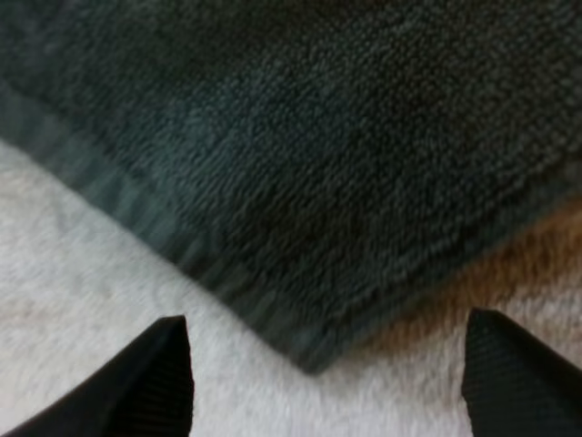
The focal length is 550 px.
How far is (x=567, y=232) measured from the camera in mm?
124

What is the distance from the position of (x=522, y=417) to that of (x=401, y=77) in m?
0.075

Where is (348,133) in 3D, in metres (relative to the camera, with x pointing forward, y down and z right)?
(0.132, -0.022, 0.012)

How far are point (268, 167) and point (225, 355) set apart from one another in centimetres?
5.5

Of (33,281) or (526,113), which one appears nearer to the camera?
(526,113)

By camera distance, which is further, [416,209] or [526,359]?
[416,209]

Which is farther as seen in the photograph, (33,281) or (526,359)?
(33,281)

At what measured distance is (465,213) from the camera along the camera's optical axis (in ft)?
0.421

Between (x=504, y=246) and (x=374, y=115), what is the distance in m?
0.043

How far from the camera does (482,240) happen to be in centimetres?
12.9

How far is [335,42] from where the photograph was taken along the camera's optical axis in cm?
12.9

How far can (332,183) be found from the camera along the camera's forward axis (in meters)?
0.136

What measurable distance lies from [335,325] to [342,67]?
6.4 cm

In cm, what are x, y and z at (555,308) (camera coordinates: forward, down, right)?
(12.8, 1.9, 5.9)

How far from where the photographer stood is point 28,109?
0.159 m

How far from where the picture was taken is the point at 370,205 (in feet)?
0.443

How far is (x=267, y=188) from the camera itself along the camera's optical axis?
141 millimetres

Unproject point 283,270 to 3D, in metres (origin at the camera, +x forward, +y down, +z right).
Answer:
(0.145, 0.011, -0.004)

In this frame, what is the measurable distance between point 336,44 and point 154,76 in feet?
0.159

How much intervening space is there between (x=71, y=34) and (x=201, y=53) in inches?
1.57

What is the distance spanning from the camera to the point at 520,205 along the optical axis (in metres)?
0.125
